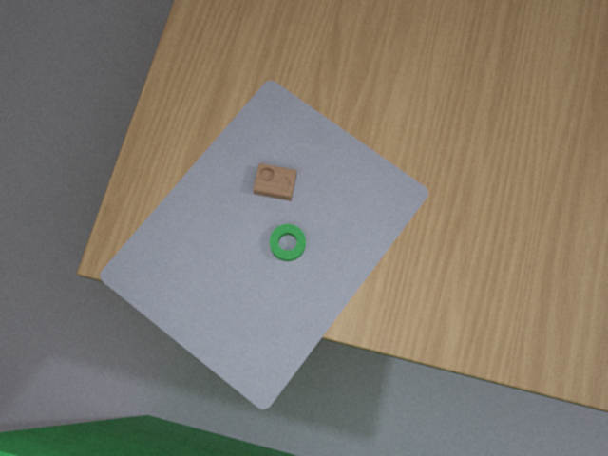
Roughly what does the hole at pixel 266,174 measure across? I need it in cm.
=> 2.5 cm.
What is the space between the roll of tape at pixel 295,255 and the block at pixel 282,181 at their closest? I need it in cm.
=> 4.7 cm.
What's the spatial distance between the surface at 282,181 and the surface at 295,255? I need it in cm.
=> 13.3 cm.
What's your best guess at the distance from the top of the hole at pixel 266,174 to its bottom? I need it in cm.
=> 1.0 cm.
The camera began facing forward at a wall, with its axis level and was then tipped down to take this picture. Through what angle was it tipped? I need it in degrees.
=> 75 degrees.
